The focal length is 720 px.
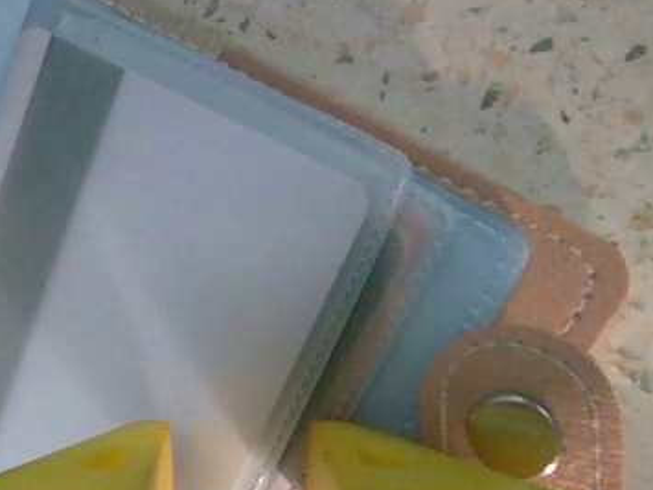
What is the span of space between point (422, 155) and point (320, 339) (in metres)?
0.027

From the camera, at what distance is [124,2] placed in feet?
0.334

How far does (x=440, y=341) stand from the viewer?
92 millimetres

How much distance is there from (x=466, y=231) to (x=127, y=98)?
4.6cm

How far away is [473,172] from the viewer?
3.64 inches

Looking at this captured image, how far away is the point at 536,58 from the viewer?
8.9 centimetres

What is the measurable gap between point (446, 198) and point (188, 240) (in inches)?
1.30

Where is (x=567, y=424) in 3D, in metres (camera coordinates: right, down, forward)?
(0.028, 0.021, 0.090)

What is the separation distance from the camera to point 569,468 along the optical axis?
3.55 inches

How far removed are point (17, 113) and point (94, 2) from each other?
0.019 meters

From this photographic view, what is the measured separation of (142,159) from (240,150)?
0.014 meters

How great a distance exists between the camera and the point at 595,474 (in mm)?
91

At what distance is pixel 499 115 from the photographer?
3.57 inches

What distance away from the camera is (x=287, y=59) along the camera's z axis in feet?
0.317

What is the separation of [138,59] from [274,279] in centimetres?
3.3

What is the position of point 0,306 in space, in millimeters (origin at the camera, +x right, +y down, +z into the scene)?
(-49, 9, 104)

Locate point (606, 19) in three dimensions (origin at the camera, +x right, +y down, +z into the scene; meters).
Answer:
(0.032, -0.026, 0.086)

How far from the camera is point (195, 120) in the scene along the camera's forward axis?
3.51 inches
